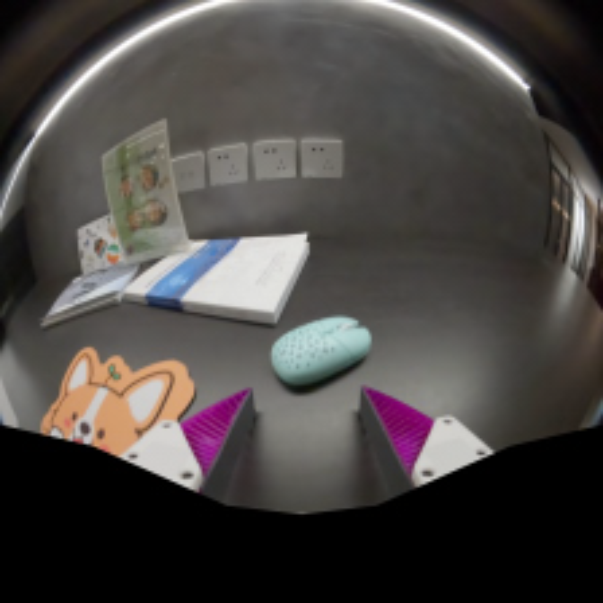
**Question:** Check whether the width of the small pale mouse @ column 313, row 353 is under 0.9 in.
**Answer:** No

**Question:** wondering how long the small pale mouse @ column 313, row 353 is
[inches] Number only.
**Answer:** 4

**Question:** Estimate how far from the lens the small pale mouse @ column 313, row 353 is. [inches] Number only.
**Answer:** 8

